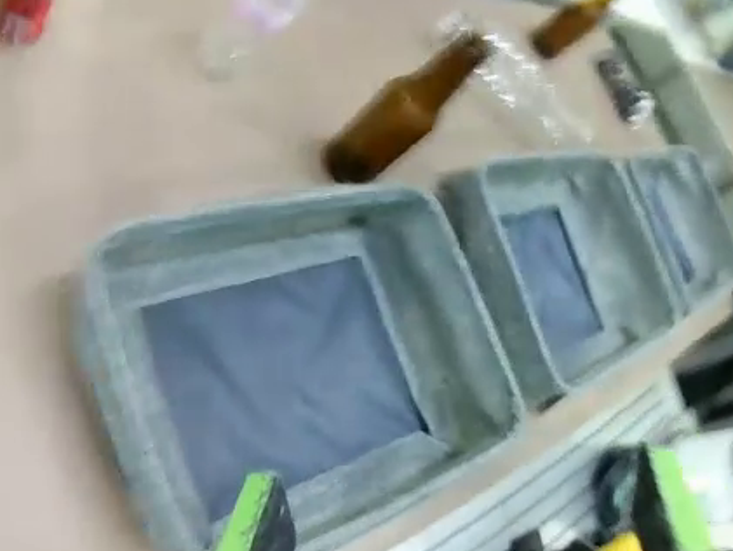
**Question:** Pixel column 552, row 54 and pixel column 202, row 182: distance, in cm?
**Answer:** 64.5

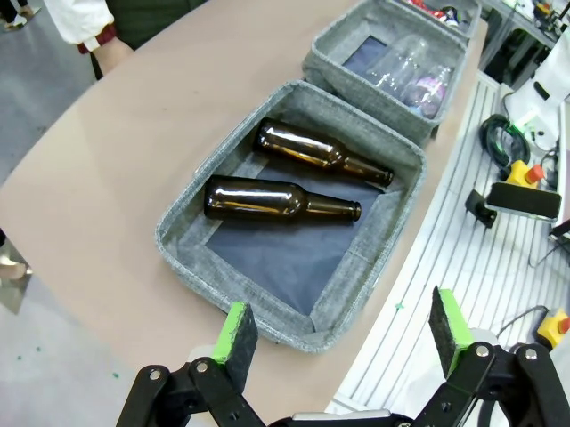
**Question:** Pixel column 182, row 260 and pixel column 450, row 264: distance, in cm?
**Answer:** 49.9

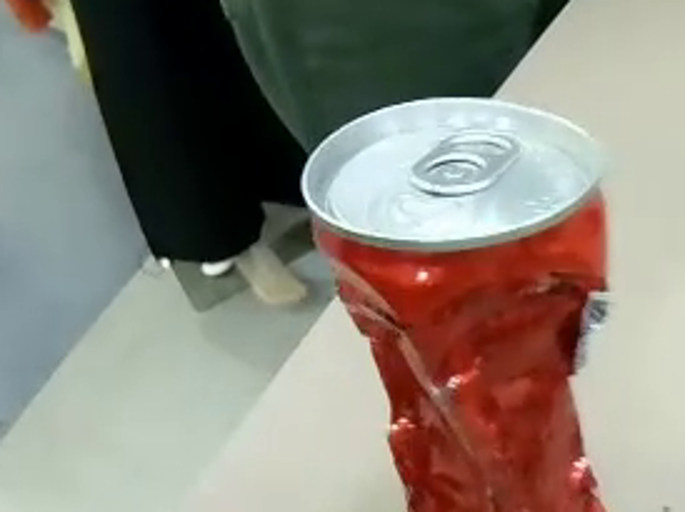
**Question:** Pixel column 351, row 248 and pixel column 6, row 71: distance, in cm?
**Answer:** 268.7

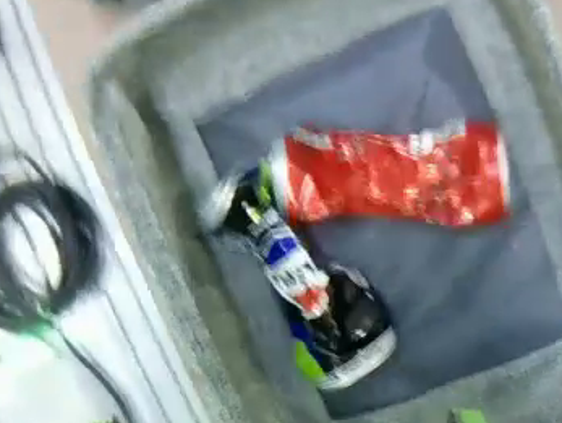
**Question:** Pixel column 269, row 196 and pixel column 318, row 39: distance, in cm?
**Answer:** 10.0

